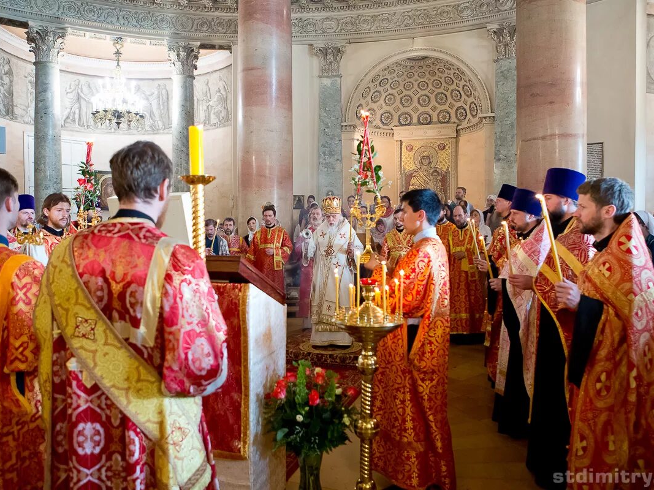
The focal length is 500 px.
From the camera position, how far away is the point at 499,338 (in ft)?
17.0

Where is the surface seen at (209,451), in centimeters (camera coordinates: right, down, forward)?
(-43, 76, 186)

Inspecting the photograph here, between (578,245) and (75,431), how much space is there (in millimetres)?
2988

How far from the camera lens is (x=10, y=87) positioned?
49.5 feet

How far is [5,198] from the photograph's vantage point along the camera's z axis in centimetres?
215

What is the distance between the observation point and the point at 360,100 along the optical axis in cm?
1358

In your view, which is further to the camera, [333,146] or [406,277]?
[333,146]

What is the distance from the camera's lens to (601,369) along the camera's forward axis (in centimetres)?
265

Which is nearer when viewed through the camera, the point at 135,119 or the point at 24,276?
the point at 24,276

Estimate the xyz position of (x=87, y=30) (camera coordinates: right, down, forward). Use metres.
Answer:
(-6.21, -5.54, 12.98)

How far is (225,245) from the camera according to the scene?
367 inches

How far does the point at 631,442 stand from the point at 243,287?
2123 mm

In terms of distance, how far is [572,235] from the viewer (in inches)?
130

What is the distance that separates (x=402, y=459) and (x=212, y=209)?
13.5 meters

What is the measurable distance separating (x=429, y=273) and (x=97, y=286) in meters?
2.05

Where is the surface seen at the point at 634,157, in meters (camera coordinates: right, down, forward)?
(6.36, -1.82, 10.55)

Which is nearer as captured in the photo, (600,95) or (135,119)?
(600,95)

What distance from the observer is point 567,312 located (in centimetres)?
304

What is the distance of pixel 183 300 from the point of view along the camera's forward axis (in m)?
1.63

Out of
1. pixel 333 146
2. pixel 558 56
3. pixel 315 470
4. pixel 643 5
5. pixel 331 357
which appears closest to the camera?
pixel 315 470

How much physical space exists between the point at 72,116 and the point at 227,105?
5636 mm

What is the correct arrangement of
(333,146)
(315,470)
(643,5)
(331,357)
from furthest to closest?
(333,146) → (643,5) → (331,357) → (315,470)

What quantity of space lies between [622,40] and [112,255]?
12.1 metres
